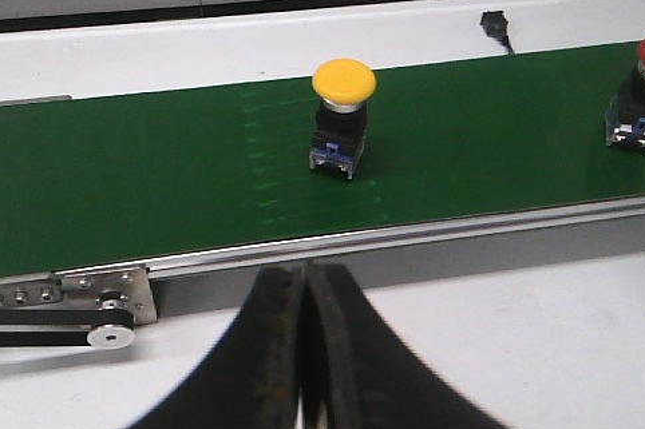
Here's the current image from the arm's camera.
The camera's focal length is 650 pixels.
Prompt: Would taping a card over the right half of the image leave the red mushroom push button at column 638, row 108 mostly uncovered?
Response: No

Prompt: Drawing a vertical divider line midway between the yellow button at column 341, row 80 and the red mushroom push button at column 638, row 108, which side of it is the red mushroom push button at column 638, row 108 on, left or right?
Response: Right

